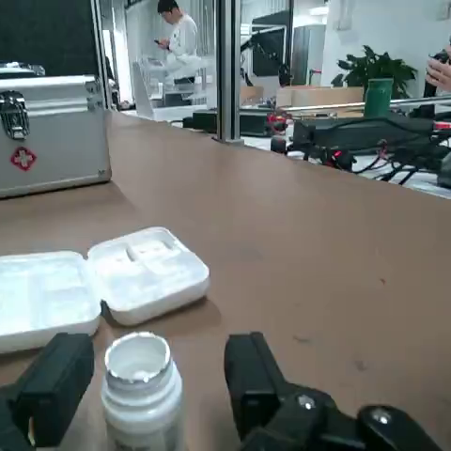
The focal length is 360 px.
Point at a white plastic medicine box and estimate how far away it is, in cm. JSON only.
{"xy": [35, 296], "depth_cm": 25.6}
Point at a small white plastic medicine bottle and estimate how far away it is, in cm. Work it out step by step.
Pixel: (141, 392)
Edges: (101, 391), (181, 391)
Span in the image = 181 - 101 = 80 px
Actual span ≈ 3.1 cm
Depth = focal length · actual span / span in the image = 360 · 3.1 / 80 = 13.9 cm
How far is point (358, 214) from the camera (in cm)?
40.7
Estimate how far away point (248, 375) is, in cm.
11.8
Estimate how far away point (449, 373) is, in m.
0.194
